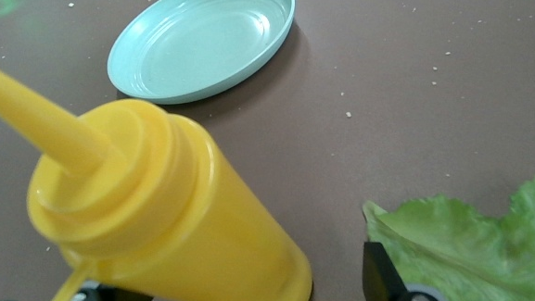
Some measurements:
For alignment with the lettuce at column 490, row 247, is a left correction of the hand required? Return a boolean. false
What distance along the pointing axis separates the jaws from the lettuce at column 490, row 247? 0.007 m
